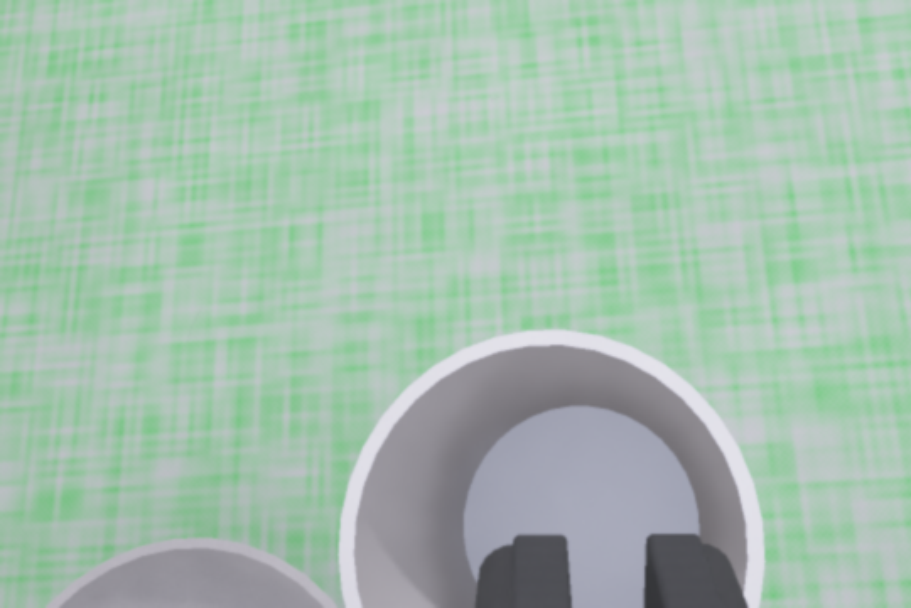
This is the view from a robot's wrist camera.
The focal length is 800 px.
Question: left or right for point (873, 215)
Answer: Right.

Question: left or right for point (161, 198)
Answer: Left.

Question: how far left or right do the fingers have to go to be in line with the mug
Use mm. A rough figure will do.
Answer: 7 mm left.

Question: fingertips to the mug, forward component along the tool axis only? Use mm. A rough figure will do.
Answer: 138 mm.

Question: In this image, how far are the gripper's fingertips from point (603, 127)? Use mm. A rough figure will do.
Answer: 209 mm.

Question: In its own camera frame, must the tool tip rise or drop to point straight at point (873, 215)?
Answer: Up.

